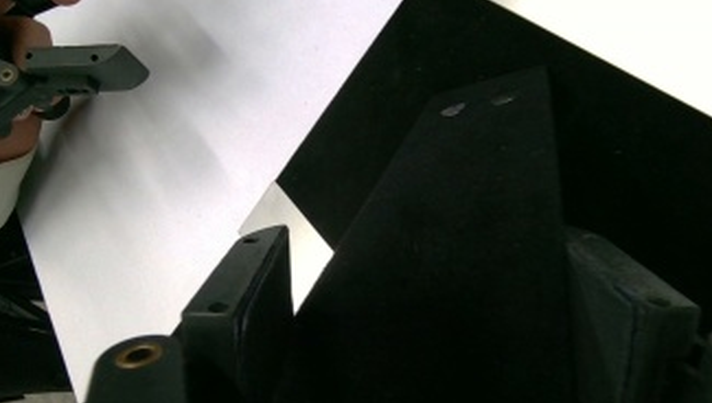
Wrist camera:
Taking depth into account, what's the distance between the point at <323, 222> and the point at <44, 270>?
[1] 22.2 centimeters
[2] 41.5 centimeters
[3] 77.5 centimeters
1
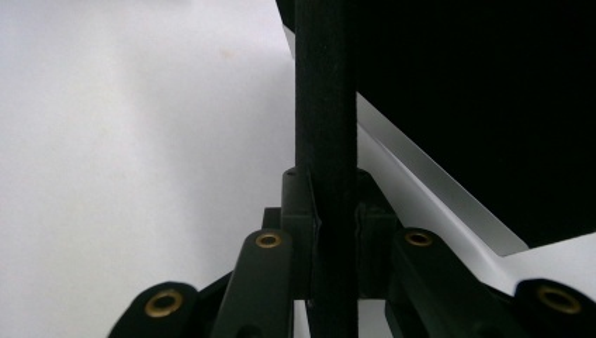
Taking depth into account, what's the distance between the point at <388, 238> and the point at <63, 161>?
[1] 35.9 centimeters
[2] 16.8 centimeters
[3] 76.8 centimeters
2
